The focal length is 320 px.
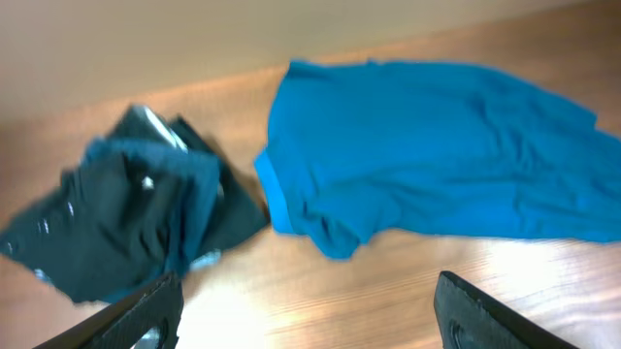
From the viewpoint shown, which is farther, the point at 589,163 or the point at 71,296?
the point at 589,163

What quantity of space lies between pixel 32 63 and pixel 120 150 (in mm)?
237

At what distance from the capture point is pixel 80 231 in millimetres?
397

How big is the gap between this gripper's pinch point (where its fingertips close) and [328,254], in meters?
0.449

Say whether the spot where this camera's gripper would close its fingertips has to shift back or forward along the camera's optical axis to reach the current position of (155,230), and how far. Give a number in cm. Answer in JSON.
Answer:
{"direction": "forward", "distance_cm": 32.7}

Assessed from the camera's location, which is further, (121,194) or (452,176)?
(452,176)

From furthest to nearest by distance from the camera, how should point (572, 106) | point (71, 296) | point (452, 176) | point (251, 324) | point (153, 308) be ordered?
point (572, 106)
point (452, 176)
point (251, 324)
point (71, 296)
point (153, 308)

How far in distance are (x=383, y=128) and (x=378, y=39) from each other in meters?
0.233

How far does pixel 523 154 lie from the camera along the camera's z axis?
605 mm

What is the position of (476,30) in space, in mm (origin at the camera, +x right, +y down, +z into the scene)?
(393, -343, 739)

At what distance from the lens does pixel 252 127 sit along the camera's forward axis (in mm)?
652

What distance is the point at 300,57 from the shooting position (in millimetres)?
714

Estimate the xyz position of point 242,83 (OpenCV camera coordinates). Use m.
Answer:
(-0.152, -0.202, 0.696)

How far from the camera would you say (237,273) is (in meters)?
0.541

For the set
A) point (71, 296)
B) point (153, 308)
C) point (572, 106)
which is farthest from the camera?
point (572, 106)

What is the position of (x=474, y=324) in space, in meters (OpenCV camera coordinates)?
(0.039, 0.035, 0.073)

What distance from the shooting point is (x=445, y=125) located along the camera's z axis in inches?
24.91

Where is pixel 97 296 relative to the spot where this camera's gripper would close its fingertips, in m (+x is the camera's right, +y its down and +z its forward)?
(-0.274, 0.122, 0.306)

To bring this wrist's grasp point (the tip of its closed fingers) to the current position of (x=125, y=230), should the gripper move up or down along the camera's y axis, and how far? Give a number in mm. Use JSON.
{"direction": "down", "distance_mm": 39}

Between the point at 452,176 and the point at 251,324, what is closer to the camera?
the point at 251,324

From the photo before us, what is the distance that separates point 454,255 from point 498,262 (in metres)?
0.074

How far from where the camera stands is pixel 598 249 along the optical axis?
541mm

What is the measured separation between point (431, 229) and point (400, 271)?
0.095 meters

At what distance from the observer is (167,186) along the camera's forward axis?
45.4 cm

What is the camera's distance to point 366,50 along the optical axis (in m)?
0.723

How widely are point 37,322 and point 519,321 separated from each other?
70.6cm

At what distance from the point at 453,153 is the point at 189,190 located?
0.486 metres
